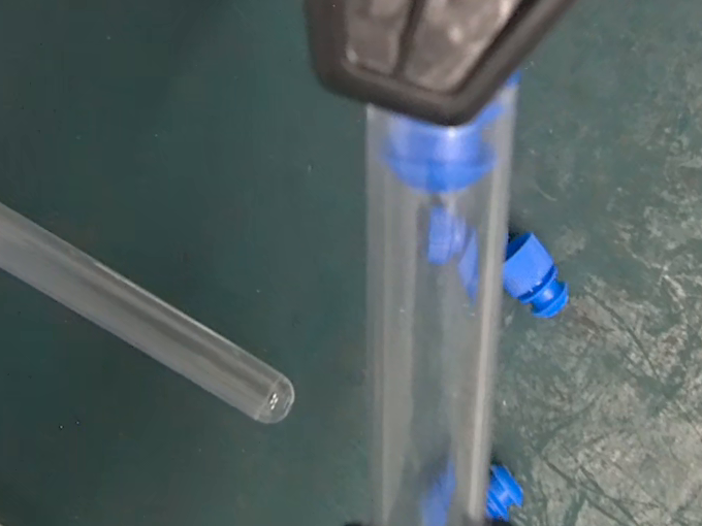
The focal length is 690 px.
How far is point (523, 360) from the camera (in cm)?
19.9
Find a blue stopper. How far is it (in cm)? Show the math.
Position in the image: (532, 284)
Edge pixels: (510, 236), (550, 316)
Apparent size = sqrt((550 - 510)^2 + (316 - 236)^2) = 89 px
Real size: about 2.4 cm
Depth = focal length * real size / apparent size = 690 * 2.4 / 89 = 18.6 cm
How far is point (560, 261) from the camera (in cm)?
19.9
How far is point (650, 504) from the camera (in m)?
0.198
